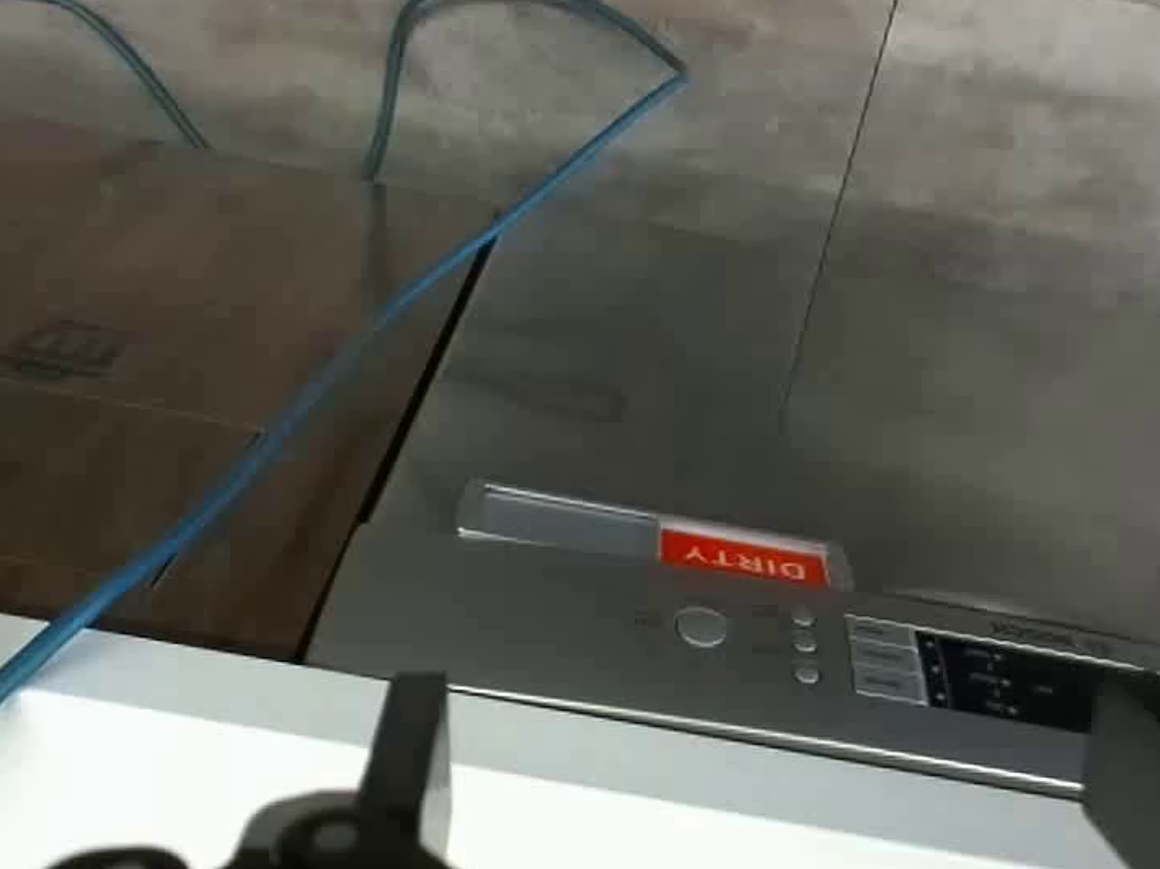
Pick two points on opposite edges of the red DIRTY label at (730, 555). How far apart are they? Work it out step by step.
Physical size ≈ 7.8 cm
Edge pixels: (660, 544), (826, 570)
Apparent size = √((826 - 660)² + (570 - 544)²) = 168 px
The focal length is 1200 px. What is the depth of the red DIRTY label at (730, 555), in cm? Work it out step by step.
Depth = focal length · physical size / apparent size = 1200 · 7.8 / 168 = 55.7 cm
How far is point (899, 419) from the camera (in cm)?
74.1
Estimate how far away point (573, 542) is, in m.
0.54
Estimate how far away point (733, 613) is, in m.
0.50
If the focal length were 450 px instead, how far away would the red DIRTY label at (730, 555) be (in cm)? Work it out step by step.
Depth = focal length · physical size / apparent size = 450 · 7.8 / 168 = 20.9 cm
